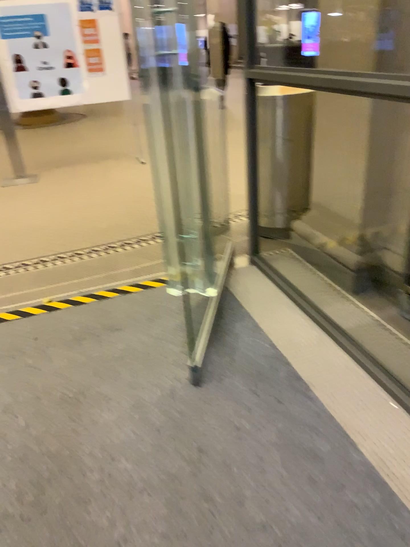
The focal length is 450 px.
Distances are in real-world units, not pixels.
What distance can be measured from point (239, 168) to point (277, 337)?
1.30 meters

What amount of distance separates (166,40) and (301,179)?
165 cm

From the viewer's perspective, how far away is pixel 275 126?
297cm

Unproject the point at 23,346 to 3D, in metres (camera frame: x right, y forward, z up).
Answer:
(-0.92, 2.31, -0.40)

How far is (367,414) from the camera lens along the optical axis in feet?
5.66

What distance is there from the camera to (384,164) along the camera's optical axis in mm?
2350

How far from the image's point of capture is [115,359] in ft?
7.08

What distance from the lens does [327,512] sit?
1380mm

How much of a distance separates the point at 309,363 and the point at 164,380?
0.65 metres

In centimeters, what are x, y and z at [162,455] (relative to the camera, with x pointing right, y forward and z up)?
(-15, 163, -67)

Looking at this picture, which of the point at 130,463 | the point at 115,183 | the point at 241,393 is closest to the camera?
the point at 130,463

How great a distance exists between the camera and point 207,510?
4.66 feet

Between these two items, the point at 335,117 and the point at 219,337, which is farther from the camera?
the point at 335,117

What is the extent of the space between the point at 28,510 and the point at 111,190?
3627 mm

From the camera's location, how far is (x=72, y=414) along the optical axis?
1.85 metres

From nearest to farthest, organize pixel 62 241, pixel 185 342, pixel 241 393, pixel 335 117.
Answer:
pixel 241 393, pixel 185 342, pixel 335 117, pixel 62 241

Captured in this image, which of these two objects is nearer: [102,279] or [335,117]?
[335,117]

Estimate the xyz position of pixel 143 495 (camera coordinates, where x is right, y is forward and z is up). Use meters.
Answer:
(-0.20, 1.49, -0.75)

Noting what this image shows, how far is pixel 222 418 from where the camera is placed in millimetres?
1758

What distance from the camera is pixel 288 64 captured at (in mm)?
2441

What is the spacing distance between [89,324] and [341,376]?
1.32 m

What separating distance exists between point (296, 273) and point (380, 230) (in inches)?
21.8

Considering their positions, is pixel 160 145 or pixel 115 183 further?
pixel 115 183
